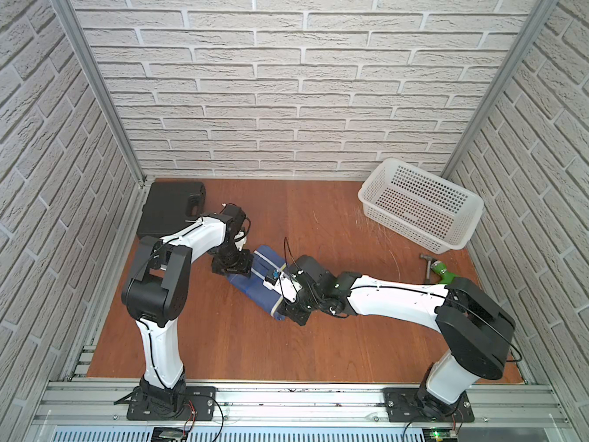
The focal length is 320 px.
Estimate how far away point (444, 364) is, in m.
0.570
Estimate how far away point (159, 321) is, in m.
0.531
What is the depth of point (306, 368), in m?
0.813
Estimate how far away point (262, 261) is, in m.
0.992
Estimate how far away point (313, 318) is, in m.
0.896
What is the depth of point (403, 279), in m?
0.972
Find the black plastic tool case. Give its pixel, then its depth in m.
(168, 204), 1.071 m
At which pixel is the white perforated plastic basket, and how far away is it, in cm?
(435, 214), 112.0 cm
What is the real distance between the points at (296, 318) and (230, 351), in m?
0.219
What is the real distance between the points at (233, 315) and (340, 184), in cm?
63.2
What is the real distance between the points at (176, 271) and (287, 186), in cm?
74.7
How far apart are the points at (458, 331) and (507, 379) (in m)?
0.545
